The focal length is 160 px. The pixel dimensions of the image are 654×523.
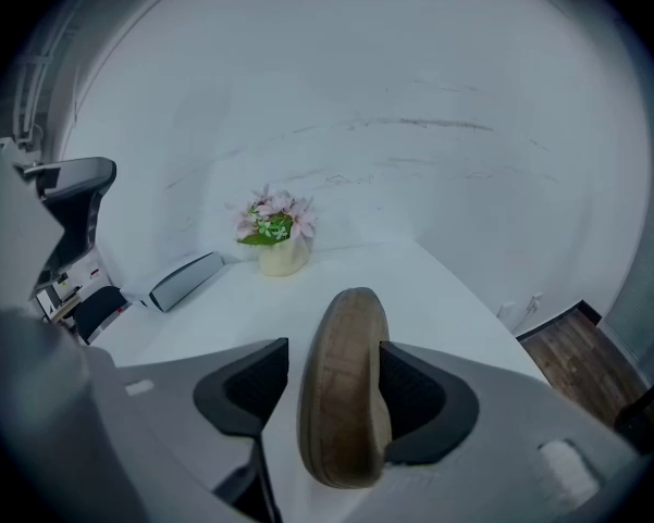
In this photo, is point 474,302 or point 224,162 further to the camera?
point 224,162

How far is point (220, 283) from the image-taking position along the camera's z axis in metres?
0.392

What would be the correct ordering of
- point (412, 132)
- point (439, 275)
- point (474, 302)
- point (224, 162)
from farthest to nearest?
1. point (224, 162)
2. point (412, 132)
3. point (439, 275)
4. point (474, 302)

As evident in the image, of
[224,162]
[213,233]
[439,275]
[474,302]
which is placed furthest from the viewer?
[213,233]

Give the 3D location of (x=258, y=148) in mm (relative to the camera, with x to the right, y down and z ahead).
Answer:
(-175, -286, 354)

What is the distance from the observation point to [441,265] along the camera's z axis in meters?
0.293

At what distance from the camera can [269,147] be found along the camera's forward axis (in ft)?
1.152

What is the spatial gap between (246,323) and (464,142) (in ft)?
2.046

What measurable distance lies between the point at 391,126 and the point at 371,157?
89 millimetres

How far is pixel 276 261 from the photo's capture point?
1.179 ft

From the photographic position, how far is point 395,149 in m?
0.326

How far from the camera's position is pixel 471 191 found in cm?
33.4

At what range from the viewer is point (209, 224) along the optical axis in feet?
1.496

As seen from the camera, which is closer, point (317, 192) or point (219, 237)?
point (317, 192)

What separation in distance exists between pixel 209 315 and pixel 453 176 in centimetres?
64.1

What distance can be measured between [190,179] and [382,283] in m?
0.605

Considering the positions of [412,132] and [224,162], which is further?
[224,162]

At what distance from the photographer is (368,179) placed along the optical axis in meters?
0.367

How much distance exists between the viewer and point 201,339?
0.716 ft

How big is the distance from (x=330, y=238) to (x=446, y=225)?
1.073 feet

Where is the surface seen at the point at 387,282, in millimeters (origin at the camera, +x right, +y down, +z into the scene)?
(109, 37, 281)

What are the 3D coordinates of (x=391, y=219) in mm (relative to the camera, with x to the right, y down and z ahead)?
(166, -111, 402)

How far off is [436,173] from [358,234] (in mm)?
258
